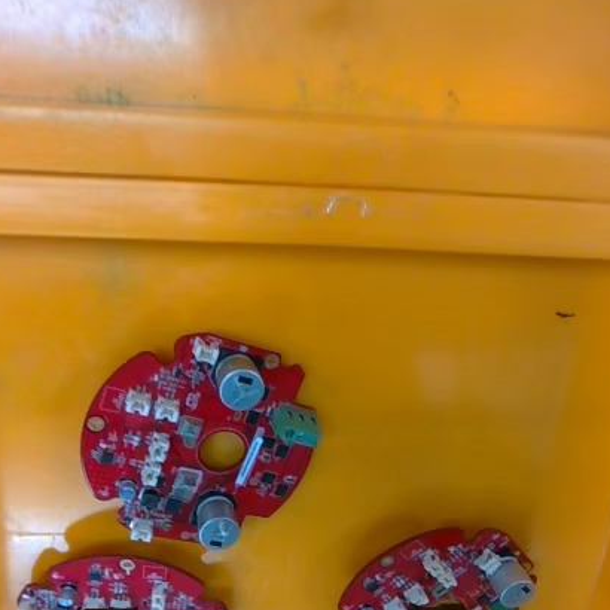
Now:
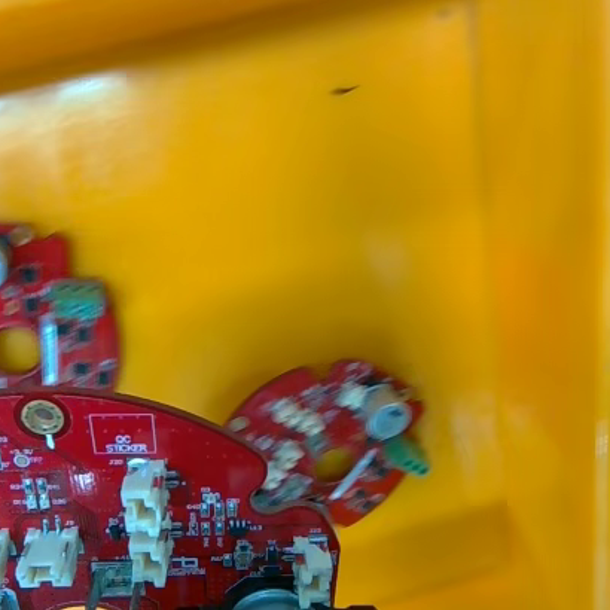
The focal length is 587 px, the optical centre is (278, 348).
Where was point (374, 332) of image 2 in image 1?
[514, 508]
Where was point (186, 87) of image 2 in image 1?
[445, 282]
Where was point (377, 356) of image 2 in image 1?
[513, 531]
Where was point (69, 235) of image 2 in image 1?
[304, 369]
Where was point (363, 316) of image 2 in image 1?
[511, 493]
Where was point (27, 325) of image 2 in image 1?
[242, 432]
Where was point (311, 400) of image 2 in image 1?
[450, 557]
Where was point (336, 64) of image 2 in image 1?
[566, 296]
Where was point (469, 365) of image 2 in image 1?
[581, 555]
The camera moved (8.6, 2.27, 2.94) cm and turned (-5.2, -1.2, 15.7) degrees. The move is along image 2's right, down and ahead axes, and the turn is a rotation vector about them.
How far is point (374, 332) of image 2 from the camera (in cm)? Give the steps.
Match in image 1: (514, 508)
Lens distortion: small
With the camera's turn undone = (514, 508) rotated by (5.2, 1.2, -15.7) degrees = (552, 383)
Disparity in x = 552 - 374 = 178 px
Pixels from centre = 552 - 278 = 274 px
Depth = (focal length · move right - pixels from centre · move ahead) / disparity = (587 · 8.6 - 274 · 2.94) / 178 = (5048.2 - 805.56) / 178 = 4242.64 / 178 = 23.8 cm
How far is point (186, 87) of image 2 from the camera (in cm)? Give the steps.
Match in image 1: (445, 282)
Lens distortion: small
With the camera's turn undone = (445, 282) rotated by (5.2, 1.2, -15.7) degrees = (429, 182)
Disparity in x = 429 - 186 = 243 px
Pixels from centre = 429 - 278 = 151 px
Depth = (focal length · move right - pixels from centre · move ahead) / disparity = (587 · 8.6 - 151 · 2.94) / 243 = (5048.2 - 443.94) / 243 = 4604.26 / 243 = 18.9 cm
